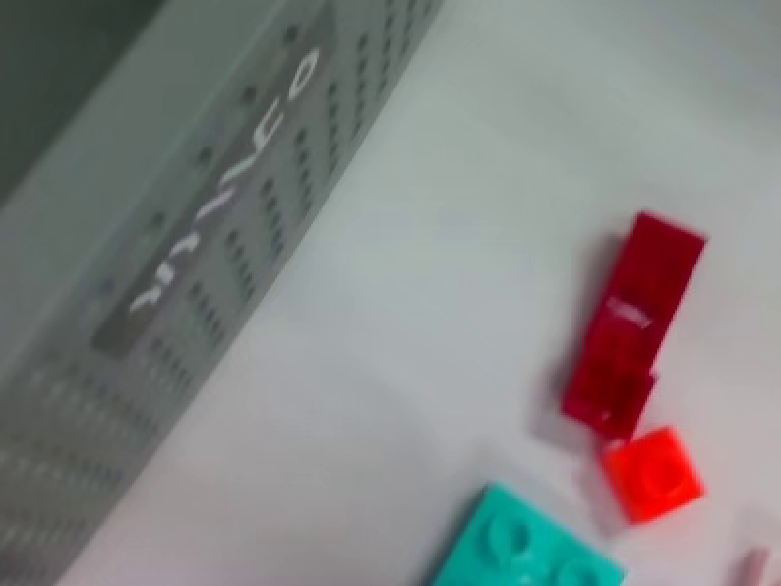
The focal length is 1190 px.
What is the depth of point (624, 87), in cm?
29.9
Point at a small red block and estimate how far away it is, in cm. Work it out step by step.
Pixel: (654, 480)
Edges: (614, 492), (685, 457)
Span in the image = sqrt((685 - 614)^2 + (492 - 457)^2) = 79 px
Physical span ≈ 1.8 cm
Distance = focal length * physical span / span in the image = 1190 * 1.8 / 79 = 27.1 cm
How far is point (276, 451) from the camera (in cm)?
26.3
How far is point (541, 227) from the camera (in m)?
0.28
